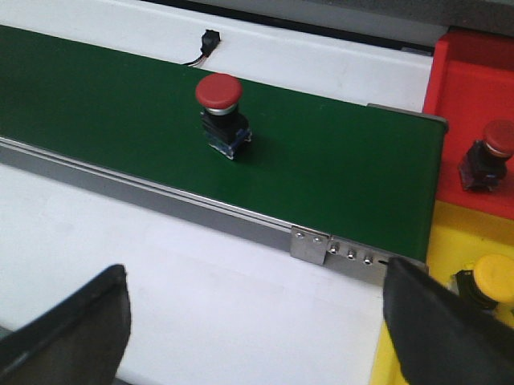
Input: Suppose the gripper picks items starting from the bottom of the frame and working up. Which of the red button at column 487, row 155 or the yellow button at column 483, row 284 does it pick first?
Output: the yellow button
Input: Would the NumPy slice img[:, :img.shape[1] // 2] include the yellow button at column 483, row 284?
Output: no
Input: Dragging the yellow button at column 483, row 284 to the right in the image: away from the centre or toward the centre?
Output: away from the centre
